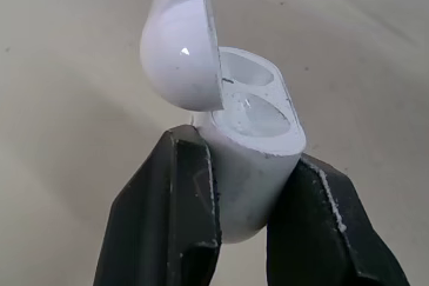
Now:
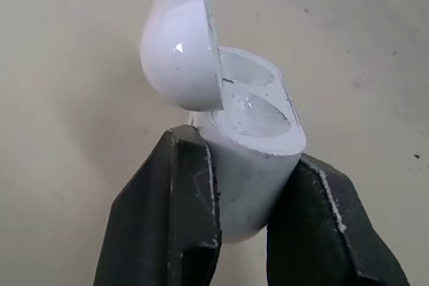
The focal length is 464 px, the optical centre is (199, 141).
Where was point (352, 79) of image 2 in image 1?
hidden
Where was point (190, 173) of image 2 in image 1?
on the gripper
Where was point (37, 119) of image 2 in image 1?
out of view
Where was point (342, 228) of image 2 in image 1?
on the gripper
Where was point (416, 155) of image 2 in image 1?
hidden
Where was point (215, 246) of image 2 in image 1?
on the gripper
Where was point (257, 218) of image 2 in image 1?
on the gripper
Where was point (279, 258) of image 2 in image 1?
on the gripper
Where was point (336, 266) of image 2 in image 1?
on the gripper
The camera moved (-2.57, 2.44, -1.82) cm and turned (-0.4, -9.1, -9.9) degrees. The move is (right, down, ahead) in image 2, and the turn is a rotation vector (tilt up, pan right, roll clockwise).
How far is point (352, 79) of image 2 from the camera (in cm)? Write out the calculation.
Match in image 1: hidden, so can't triangulate
Estimated depth ≈ 18.0 cm
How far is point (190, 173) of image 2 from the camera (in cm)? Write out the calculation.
Match in image 1: it moves with the camera, so can't triangulate
Estimated depth ≈ 7.3 cm
